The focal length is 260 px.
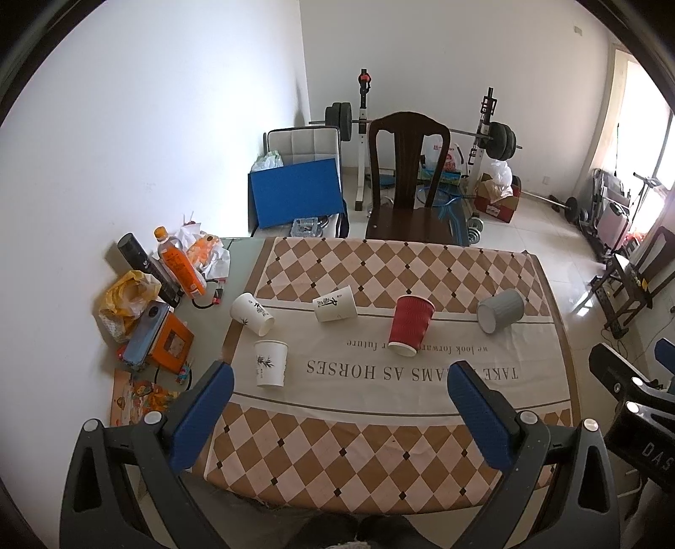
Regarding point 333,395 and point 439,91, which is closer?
point 333,395

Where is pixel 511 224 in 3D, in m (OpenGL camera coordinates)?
(1.546, 0.558, -1.905)

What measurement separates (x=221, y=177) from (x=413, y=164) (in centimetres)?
92.0

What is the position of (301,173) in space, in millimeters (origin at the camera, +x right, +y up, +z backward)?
(-188, 554, -1184)

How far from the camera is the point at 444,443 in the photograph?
15.98 inches

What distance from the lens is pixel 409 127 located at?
3.498 ft

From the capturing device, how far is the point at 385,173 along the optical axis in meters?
2.277

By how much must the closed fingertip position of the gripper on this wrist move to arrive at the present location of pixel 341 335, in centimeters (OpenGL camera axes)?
(0.5, -7.5, -43.7)

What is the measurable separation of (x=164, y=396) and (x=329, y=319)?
41.9 centimetres

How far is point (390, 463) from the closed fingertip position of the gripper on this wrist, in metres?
0.406

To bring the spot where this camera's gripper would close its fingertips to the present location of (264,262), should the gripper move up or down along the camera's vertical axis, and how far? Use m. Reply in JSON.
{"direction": "up", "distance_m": 0.103}

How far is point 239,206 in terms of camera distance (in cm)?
108.8

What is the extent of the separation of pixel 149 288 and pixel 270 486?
19.68 inches

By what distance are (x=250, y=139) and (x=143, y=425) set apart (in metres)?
1.317

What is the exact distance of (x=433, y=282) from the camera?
0.645 metres

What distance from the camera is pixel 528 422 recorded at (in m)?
0.064

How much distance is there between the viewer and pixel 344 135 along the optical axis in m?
1.699

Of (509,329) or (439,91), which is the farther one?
(439,91)

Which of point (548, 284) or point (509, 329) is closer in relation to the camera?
point (509, 329)

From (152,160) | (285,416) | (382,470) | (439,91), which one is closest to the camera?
(382,470)

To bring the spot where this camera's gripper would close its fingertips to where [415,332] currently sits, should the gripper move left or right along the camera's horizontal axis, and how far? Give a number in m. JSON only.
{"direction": "right", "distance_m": 0.152}

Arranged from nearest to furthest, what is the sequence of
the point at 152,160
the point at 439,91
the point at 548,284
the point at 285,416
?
the point at 285,416, the point at 152,160, the point at 548,284, the point at 439,91

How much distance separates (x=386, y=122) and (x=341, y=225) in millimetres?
611

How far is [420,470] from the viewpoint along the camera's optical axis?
1.242 feet

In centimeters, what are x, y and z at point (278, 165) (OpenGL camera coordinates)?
(-31.5, 62.5, -121.4)

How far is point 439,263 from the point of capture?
0.682 metres

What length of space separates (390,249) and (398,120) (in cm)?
78.9
